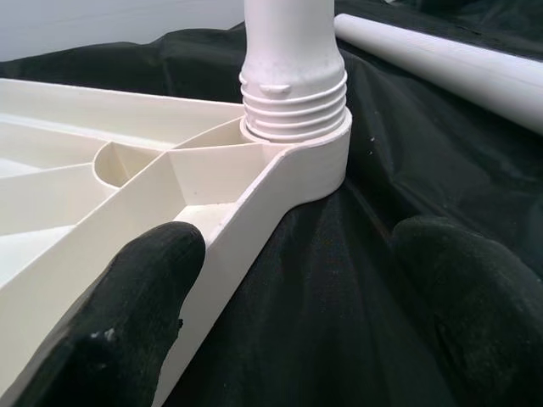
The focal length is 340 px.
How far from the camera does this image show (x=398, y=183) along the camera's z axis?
161mm

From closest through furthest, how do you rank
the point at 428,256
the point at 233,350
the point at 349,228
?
1. the point at 428,256
2. the point at 233,350
3. the point at 349,228

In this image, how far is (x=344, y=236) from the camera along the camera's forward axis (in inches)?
6.39

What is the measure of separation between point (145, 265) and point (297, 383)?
71 millimetres

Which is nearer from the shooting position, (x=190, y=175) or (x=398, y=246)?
(x=398, y=246)

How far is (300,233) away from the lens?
0.552 ft

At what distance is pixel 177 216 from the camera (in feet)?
0.620

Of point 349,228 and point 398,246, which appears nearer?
point 398,246

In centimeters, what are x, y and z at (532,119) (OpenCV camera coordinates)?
(13.3, -3.9, 17.4)

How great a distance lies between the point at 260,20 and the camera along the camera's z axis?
14.3cm

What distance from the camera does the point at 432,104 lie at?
22.1 centimetres

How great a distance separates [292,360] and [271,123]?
102mm

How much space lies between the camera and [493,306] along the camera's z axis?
64 millimetres

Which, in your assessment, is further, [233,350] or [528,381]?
[233,350]

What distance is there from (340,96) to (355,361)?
0.113 metres

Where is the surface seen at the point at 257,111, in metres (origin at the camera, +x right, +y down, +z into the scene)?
(-0.006, -0.041, 0.164)

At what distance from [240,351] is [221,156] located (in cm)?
9.4

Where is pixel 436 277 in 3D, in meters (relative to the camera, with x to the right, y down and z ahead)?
(0.040, 0.019, 0.082)

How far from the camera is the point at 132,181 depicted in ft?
0.530

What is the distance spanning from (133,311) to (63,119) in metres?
0.237

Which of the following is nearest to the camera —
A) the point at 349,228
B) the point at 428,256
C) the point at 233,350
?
the point at 428,256

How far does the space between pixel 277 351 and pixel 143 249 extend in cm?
7.0

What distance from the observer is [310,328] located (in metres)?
0.127
